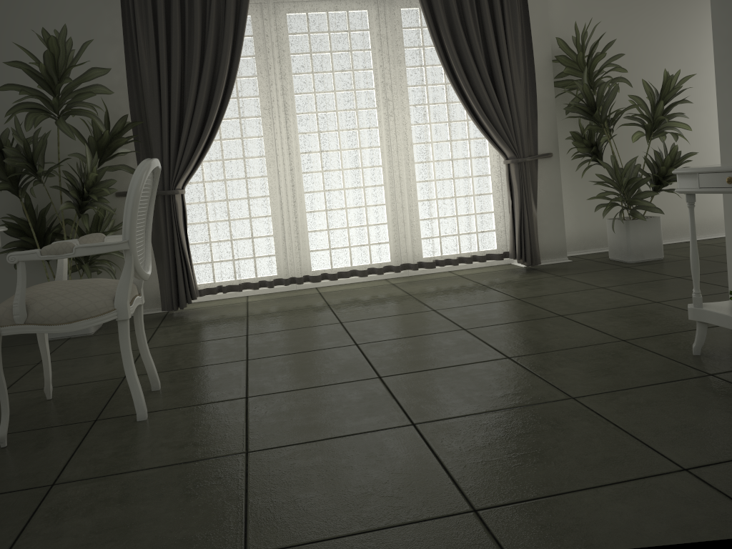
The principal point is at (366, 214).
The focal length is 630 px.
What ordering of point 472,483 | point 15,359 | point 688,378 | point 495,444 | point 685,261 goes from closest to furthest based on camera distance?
point 472,483, point 495,444, point 688,378, point 15,359, point 685,261

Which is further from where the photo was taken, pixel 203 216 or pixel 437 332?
pixel 203 216

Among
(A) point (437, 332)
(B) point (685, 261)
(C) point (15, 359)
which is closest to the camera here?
(A) point (437, 332)

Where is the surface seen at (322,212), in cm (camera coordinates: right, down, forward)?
(-36, -2, 518)

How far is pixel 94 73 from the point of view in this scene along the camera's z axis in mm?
4207

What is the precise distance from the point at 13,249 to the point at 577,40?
15.7ft

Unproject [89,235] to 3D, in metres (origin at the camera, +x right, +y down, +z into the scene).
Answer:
(-1.28, 0.10, 2.92)

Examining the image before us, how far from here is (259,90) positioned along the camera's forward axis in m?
5.04

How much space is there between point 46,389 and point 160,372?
530mm

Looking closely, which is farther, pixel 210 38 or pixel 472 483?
pixel 210 38

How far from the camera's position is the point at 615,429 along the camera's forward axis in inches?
80.6

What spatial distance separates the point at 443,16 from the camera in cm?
506

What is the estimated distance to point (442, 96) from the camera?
5.28m

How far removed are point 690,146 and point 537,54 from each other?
6.35ft

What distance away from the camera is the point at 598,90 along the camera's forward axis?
507 centimetres

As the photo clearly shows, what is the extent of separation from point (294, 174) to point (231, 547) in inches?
145

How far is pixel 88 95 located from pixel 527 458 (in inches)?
135

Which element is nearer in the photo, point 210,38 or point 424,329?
point 424,329

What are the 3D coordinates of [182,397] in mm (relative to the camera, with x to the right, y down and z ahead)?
(-810, 808, 2788)

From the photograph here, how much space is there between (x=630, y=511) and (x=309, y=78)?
13.7 ft

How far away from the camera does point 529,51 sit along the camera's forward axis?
5290 mm

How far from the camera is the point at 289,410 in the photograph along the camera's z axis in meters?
2.50

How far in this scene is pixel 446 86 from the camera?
5.26 metres
